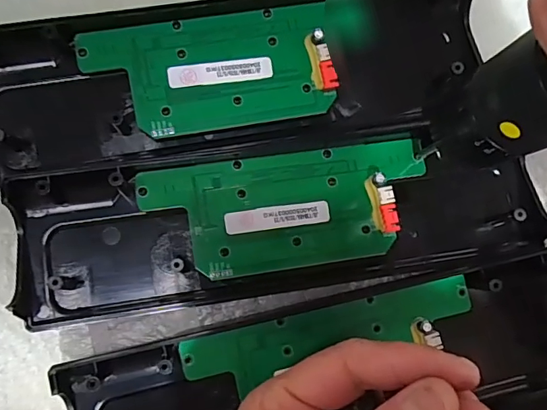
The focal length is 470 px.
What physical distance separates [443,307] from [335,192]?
0.076 m

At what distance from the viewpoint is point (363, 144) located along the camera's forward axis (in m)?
0.232

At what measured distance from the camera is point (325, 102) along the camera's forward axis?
0.753 ft

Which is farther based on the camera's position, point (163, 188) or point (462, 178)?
point (462, 178)

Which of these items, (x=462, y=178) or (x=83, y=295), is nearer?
(x=83, y=295)

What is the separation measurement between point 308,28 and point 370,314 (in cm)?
14.1

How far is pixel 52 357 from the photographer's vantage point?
0.215 meters

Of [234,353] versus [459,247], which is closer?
[234,353]

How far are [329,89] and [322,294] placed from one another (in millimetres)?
100

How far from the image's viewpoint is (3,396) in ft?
0.691

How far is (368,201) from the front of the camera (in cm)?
22.7

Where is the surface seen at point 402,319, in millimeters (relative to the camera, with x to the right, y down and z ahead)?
(62, 55, 222)

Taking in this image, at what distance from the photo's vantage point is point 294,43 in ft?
0.756

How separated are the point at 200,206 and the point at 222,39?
82 millimetres

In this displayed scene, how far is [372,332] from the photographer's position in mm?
222

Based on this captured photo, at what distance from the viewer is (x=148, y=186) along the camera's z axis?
8.53 inches

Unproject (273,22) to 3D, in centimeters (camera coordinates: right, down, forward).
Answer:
(0.0, -8.8, 23.1)

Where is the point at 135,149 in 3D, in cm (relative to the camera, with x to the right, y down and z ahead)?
(-6.6, -2.6, 22.6)

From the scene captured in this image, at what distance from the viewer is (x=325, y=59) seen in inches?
8.94

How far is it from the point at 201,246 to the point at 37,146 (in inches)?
3.64
